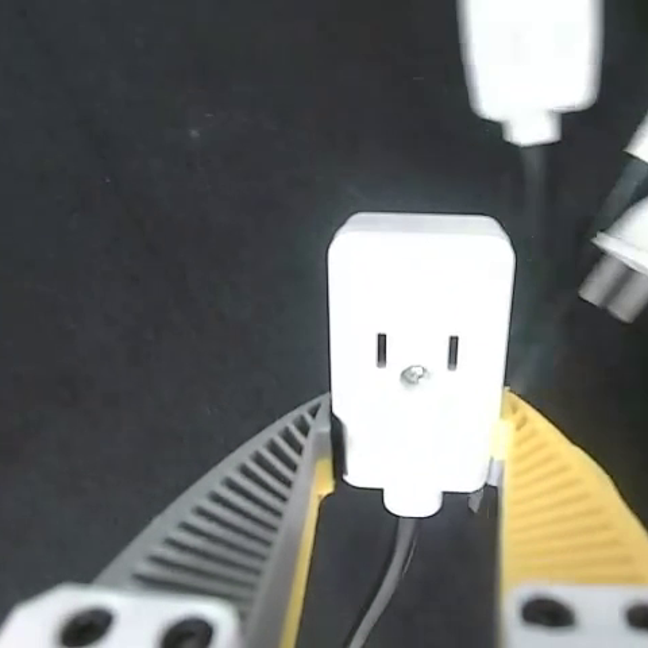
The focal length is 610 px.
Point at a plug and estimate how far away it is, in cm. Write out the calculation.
Pixel: (439, 320)
Edge pixels: (331, 365), (504, 365)
Apparent span = 504 − 331 = 173 px
True span ≈ 3.3 cm
Depth = focal length × true span ÷ apparent span = 610 × 3.3 ÷ 173 = 11.6 cm
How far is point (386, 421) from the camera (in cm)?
12.3
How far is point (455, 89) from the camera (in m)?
0.168
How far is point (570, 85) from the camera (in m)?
0.156
